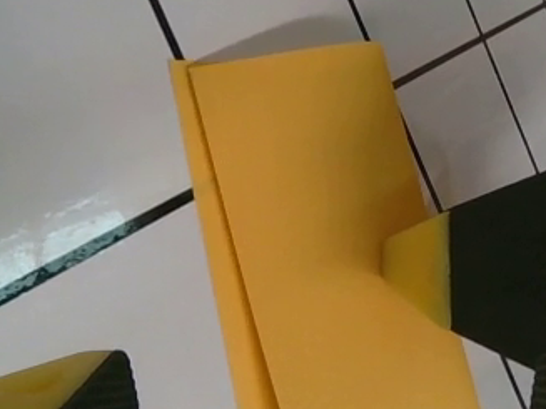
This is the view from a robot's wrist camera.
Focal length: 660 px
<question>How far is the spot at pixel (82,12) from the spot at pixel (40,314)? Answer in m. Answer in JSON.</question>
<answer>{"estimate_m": 0.088}</answer>
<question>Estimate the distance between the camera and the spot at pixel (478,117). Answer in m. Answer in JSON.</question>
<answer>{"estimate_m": 0.335}</answer>
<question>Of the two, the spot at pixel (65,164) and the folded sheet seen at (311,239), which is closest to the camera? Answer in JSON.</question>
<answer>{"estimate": "spot at pixel (65,164)"}</answer>
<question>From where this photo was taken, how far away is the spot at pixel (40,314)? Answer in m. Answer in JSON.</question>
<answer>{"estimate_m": 0.177}</answer>
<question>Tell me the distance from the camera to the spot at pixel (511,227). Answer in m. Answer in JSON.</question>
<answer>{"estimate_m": 0.191}</answer>
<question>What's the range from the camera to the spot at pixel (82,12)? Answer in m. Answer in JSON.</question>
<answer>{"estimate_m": 0.197}</answer>
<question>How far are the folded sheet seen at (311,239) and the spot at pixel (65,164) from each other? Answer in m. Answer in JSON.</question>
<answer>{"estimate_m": 0.087}</answer>
